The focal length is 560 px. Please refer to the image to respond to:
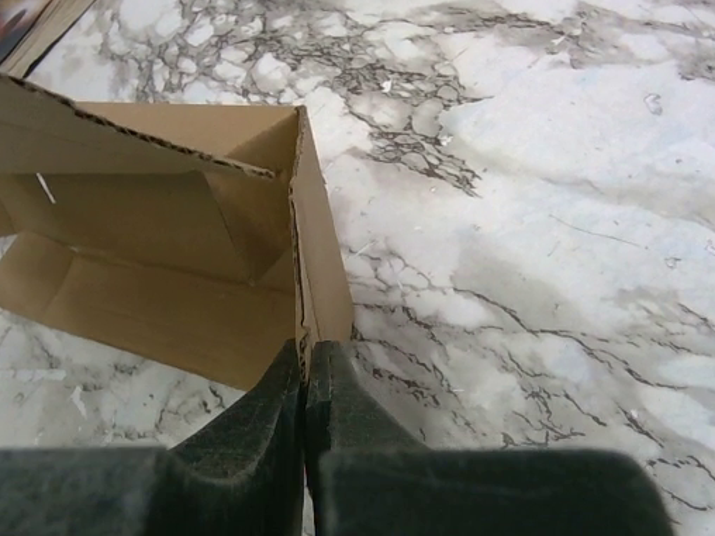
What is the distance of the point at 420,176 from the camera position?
0.851 feet

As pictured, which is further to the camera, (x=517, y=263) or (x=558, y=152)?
(x=558, y=152)

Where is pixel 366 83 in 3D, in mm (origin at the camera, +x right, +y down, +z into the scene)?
(5, -101, 305)

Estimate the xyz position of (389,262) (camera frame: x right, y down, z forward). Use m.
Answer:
(0.013, -0.002, 0.241)

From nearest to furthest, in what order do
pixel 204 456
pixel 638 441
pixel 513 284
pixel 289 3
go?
pixel 204 456 → pixel 638 441 → pixel 513 284 → pixel 289 3

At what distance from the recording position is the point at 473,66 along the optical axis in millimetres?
285

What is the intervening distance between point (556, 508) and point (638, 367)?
6.95 inches

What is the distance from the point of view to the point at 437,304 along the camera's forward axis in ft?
0.73

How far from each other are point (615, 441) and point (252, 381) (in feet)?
0.46

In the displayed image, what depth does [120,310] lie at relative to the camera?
0.27 meters

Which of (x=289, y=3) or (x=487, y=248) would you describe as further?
(x=289, y=3)

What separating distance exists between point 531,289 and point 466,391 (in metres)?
0.05

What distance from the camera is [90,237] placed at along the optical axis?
0.27m

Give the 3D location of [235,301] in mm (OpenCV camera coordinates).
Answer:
(-55, 15, 247)

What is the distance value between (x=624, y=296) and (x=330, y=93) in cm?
19.0

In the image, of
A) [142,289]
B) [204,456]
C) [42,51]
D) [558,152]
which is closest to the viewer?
[204,456]

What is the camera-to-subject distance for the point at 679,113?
0.760 feet

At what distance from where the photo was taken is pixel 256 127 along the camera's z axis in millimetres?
173

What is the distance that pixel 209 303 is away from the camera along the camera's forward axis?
252mm

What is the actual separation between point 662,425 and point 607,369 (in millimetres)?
24

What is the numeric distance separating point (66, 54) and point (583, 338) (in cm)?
45.8

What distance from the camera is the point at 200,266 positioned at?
0.25 metres

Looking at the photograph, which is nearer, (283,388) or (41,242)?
(283,388)
